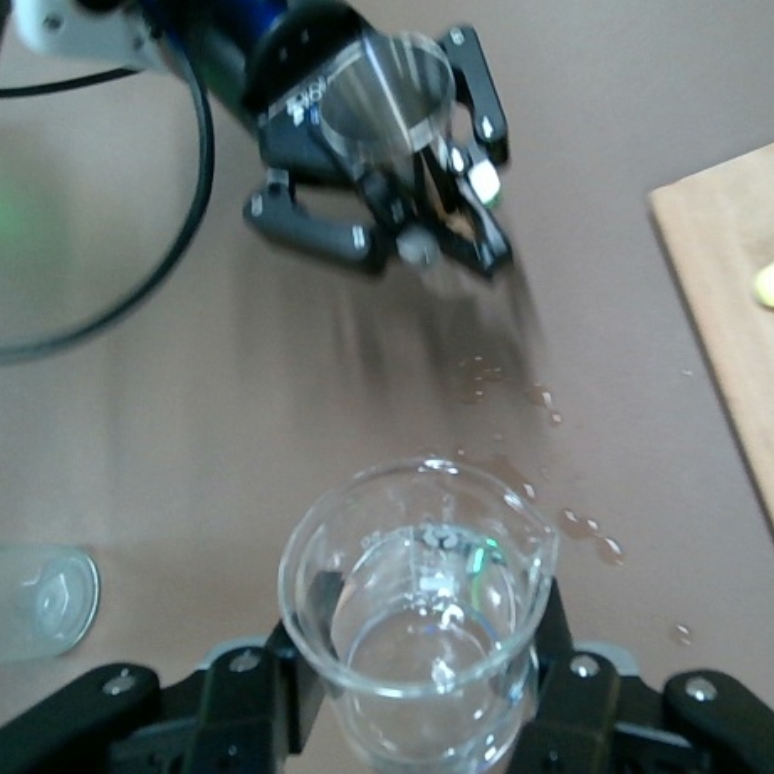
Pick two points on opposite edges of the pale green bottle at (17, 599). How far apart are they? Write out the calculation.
Actual size ≈ 6.9 cm
Edges: (17, 543), (17, 658)
Size in the image = 658 − 543 = 115 px
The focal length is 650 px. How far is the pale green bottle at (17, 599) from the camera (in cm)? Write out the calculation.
Depth = focal length × actual size ÷ size in the image = 650 × 6.9 ÷ 115 = 39.0 cm
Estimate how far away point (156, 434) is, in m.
0.447
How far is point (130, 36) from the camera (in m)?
0.266
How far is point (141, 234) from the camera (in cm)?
50.8
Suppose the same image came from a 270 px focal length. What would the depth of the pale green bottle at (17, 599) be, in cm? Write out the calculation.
Depth = focal length × actual size ÷ size in the image = 270 × 6.9 ÷ 115 = 16.2 cm
